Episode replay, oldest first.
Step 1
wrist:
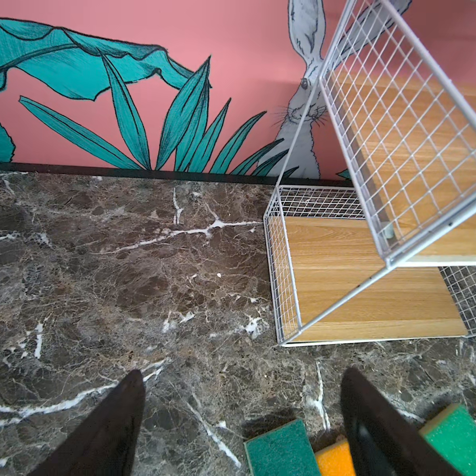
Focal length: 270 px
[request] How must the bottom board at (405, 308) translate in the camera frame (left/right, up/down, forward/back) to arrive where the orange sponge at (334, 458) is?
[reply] Left 6 inches; down 5 inches; back 4 inches.
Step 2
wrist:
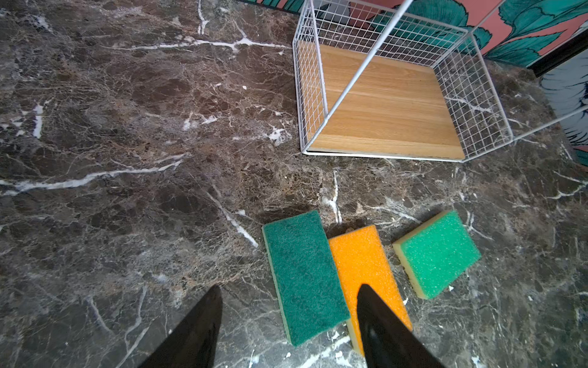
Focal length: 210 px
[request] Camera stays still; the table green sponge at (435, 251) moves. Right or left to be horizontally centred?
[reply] Left.
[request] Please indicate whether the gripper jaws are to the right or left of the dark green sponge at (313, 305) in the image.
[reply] Left.
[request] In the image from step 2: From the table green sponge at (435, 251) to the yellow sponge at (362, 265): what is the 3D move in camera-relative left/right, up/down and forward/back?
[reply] Left 4 inches; down 0 inches; back 1 inch.
